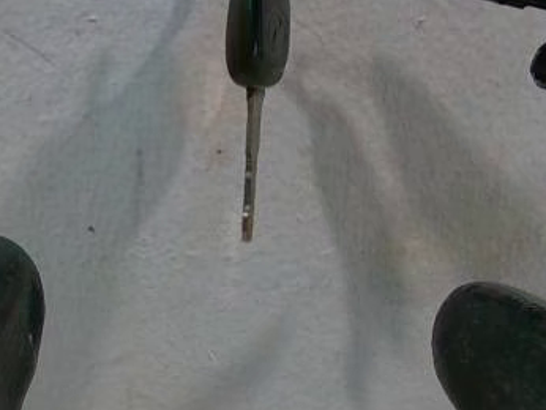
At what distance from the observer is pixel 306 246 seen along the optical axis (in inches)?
9.73

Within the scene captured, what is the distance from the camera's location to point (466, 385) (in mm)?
96

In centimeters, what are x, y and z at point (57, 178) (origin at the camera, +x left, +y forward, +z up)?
(7.4, 21.4, 0.9)

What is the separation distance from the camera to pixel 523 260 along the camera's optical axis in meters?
0.273

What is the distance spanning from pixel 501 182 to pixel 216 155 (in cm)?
11.2

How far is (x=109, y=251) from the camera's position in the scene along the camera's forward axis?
0.744ft

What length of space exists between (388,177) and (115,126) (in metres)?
0.103

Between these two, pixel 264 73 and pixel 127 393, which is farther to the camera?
pixel 127 393

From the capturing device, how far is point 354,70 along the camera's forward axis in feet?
0.760

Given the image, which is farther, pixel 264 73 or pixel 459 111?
pixel 459 111

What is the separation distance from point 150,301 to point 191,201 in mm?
42

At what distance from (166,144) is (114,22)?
0.043 metres

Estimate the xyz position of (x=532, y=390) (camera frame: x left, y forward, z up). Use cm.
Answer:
(-3.2, 8.0, -2.3)

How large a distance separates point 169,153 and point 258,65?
0.055 meters

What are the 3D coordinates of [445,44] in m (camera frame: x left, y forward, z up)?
(-0.060, 0.237, 0.056)

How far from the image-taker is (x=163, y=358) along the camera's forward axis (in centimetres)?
24.5

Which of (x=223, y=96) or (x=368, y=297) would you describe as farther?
(x=368, y=297)

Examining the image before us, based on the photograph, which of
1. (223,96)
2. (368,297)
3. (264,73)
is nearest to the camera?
(264,73)

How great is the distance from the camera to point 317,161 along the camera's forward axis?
9.38 inches

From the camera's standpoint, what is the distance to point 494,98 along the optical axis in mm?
248

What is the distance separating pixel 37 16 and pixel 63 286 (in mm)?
93

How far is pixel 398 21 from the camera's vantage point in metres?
0.230

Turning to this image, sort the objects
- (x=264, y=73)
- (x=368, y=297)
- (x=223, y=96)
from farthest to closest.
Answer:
(x=368, y=297) → (x=223, y=96) → (x=264, y=73)
